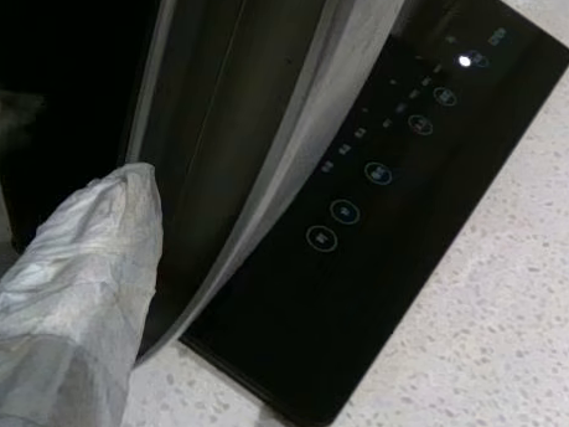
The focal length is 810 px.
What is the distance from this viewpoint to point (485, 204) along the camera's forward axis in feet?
1.197

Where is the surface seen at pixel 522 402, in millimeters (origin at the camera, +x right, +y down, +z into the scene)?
(93, 74, 303)

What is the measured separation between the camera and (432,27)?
42.9 cm

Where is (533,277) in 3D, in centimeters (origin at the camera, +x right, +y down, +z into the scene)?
(11.1, 2.8, 34.7)

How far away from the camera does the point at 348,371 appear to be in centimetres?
28.3

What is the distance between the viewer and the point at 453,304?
1.055 feet

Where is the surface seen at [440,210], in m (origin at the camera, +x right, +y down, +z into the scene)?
(0.069, -0.001, 0.346)

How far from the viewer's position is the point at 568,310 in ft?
1.119

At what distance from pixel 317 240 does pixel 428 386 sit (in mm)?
70

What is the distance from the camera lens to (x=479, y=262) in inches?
13.42

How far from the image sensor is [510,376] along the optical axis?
12.15 inches

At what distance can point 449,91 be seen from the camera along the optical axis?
0.400m

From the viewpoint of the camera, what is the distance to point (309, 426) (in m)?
0.267
